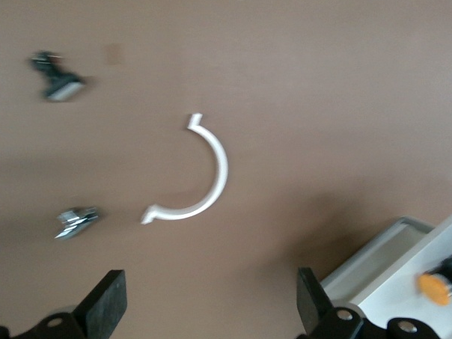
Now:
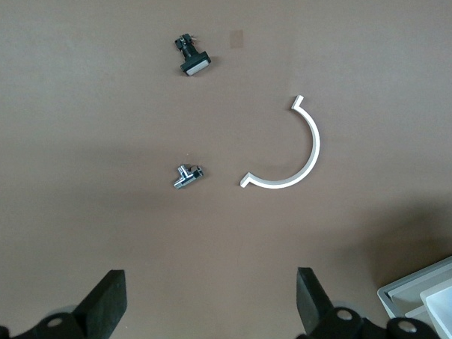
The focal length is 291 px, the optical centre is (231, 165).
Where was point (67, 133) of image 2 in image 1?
out of view
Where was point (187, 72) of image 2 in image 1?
[55, 97]
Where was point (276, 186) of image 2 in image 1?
[186, 215]
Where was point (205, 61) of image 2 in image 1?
[76, 84]
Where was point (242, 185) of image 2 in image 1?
[147, 221]
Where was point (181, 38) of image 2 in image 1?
[41, 57]
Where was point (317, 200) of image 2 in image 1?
[232, 220]
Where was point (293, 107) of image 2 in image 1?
[191, 126]
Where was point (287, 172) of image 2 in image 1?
[195, 197]
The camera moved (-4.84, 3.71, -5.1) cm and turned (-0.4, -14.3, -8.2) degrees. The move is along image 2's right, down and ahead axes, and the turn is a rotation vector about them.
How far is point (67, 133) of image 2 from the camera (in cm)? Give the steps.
In image 1: out of view, so can't triangulate
Estimated depth ≈ 54.2 cm
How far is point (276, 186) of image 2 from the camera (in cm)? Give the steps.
In image 1: (186, 215)
Lens distortion: small
With the camera's turn undone = (186, 215) rotated by (0.4, 14.3, 8.2) degrees = (252, 211)
Shift in y = 211 − 186 = 25 px
Pixels from centre = 211 − 165 = 46 px
Depth = (focal length × move down − pixels from centre × move ahead) ÷ shift = (291 × 3.71 − 46 × (-5.1)) ÷ 25 = (1079.61 − (-234.6)) ÷ 25 = 1314.21 ÷ 25 = 52.6 cm
